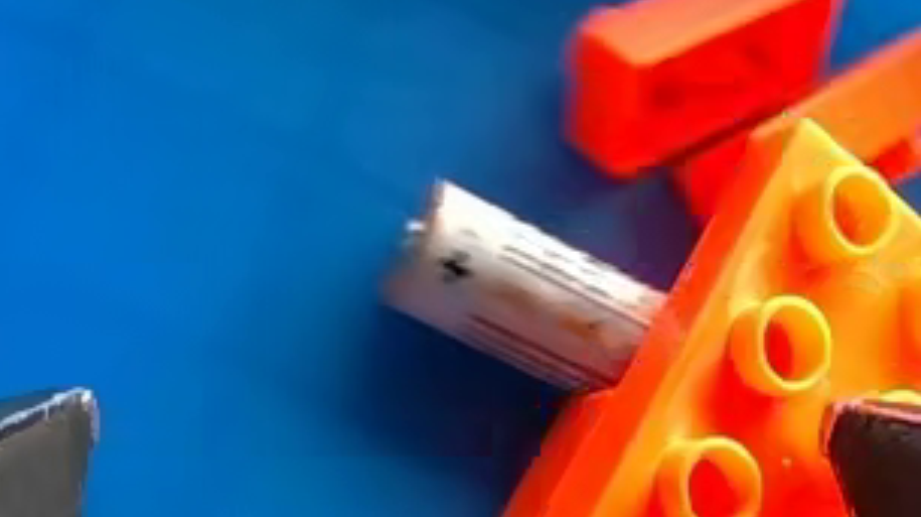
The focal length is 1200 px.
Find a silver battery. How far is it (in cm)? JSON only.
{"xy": [478, 273], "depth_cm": 13.0}
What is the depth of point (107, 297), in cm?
13.6
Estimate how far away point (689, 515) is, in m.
0.12
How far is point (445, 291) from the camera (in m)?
0.13
